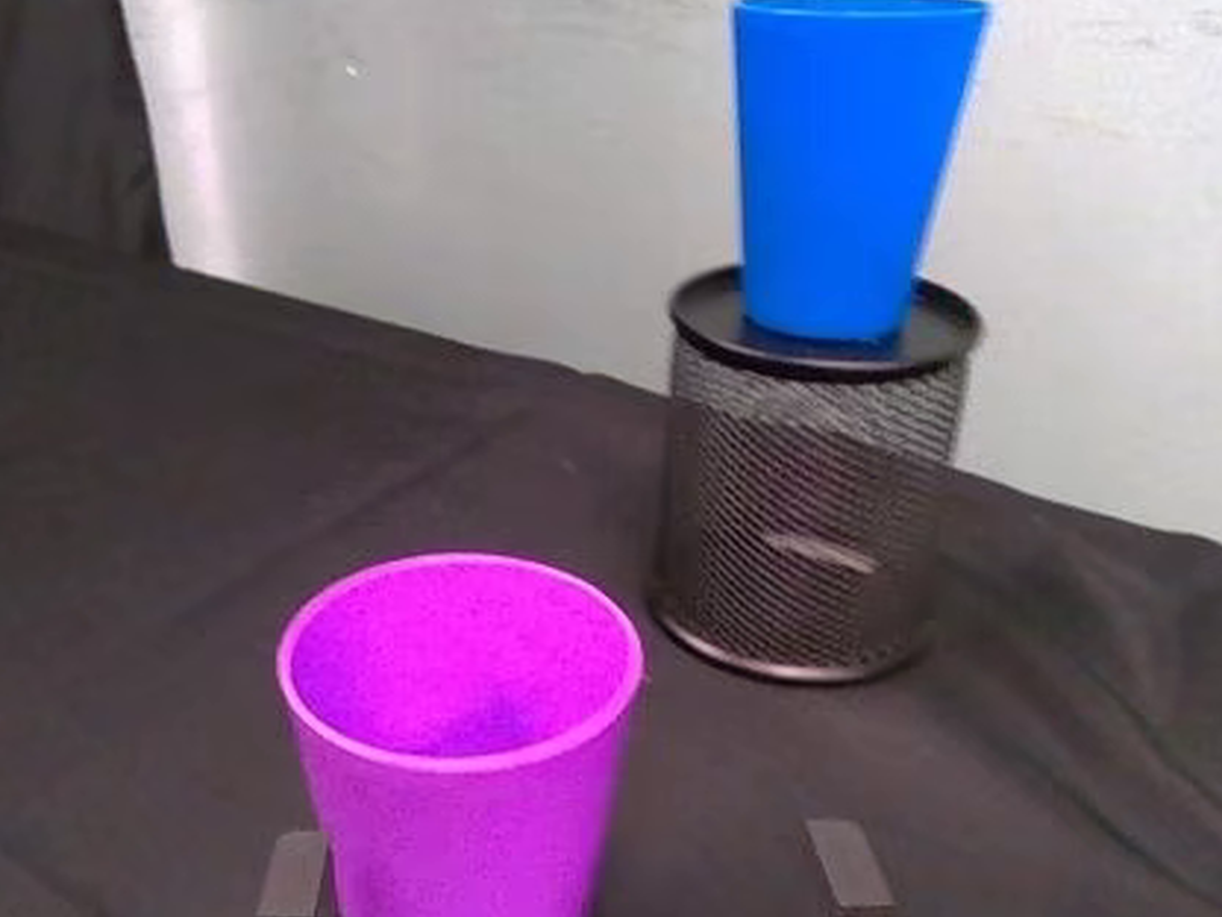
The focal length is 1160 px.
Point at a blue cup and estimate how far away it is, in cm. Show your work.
Position in the image: (850, 80)
Edge pixels: (741, 166), (941, 166)
Span in pixels = 941 - 741 = 200 px
Real span ≈ 4.9 cm
Depth = focal length * real span / span in pixels = 1160 * 4.9 / 200 = 28.4 cm
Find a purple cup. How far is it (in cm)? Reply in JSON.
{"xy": [459, 686], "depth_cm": 23.7}
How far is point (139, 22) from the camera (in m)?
1.027
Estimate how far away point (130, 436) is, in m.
0.477
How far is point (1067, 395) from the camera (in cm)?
69.1
